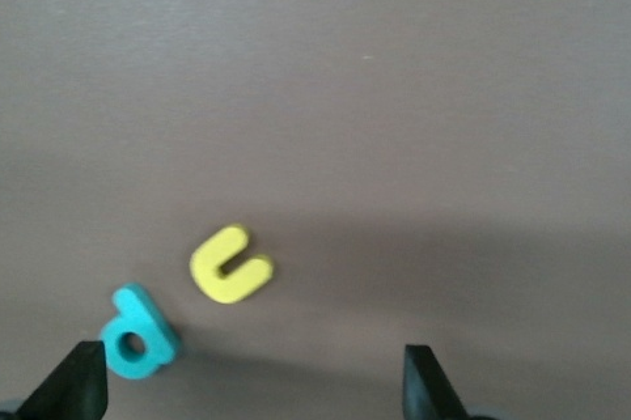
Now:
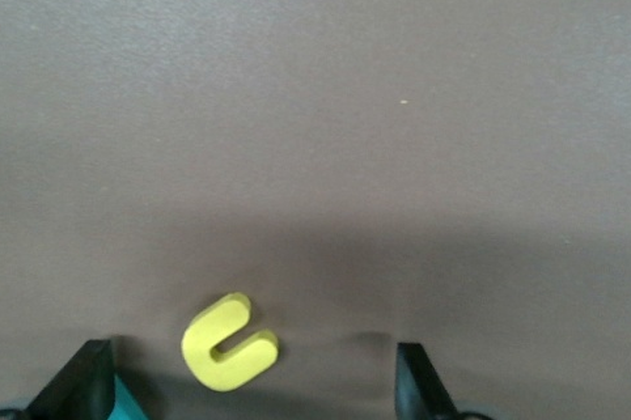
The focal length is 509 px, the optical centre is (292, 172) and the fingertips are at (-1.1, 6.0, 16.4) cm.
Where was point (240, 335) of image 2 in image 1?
[240, 258]
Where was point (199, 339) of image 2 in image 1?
[206, 261]
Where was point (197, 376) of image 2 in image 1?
[205, 291]
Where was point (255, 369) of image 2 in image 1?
[254, 284]
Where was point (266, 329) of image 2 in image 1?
[262, 253]
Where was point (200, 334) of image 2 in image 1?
[206, 257]
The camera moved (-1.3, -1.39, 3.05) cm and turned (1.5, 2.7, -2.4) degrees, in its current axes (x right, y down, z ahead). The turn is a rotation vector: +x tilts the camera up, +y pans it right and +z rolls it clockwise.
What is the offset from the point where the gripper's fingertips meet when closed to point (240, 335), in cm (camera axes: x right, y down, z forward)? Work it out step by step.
Match in image 1: (240, 258)
Lens distortion: small
Corrected for the turn = (240, 258) rotated by (-1.5, -2.7, 2.4) degrees = (211, 270)
Shift in y = 270 − 335 = -65 px
Pixels from centre = 270 − 172 = 98 px
Depth = (focal length × move down − pixels from centre × move ahead) ÷ shift = (509 × (-1.39) − 98 × 3.05) ÷ (-65) = (-707.51 − 298.9) ÷ (-65) = -1006.41 ÷ (-65) = 15.5 cm
Right of the camera = (x − centre x) × depth ÷ focal length = (240 − 292) × 15.5 ÷ 509 = -1.6 cm
Down from the camera = (y − centre y) × depth ÷ focal length = (335 − 172) × 15.5 ÷ 509 = 5.0 cm
From the fingertips = (right, down, depth) − fingertips = (-1.6, 5.0, 15.5) − (-1.1, 6.0, 16.4) = (-0.5, -1.0, -0.9) cm
Would the fingertips close on that exact spot? maybe
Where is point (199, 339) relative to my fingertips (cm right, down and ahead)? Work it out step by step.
Match in image 1: (206, 261)
Lens distortion: small
Corrected for the turn = (206, 261) rotated by (-1.5, -2.7, 2.4) degrees = (177, 271)
Shift in y = 271 − 339 = -68 px
Pixels from centre = 271 − 172 = 99 px
Depth = (focal length × move down − pixels from centre × move ahead) ÷ shift = (509 × (-1.39) − 99 × 3.05) ÷ (-68) = (-707.51 − 301.95) ÷ (-68) = -1009.46 ÷ (-68) = 14.8 cm
Right of the camera = (x − centre x) × depth ÷ focal length = (199 − 292) × 14.8 ÷ 509 = -2.7 cm
Down from the camera = (y − centre y) × depth ÷ focal length = (339 − 172) × 14.8 ÷ 509 = 4.9 cm
From the fingertips = (right, down, depth) − fingertips = (-2.7, 4.9, 14.8) − (-1.1, 6.0, 16.4) = (-1.6, -1.1, -1.6) cm
Would the fingertips close on that exact spot? maybe
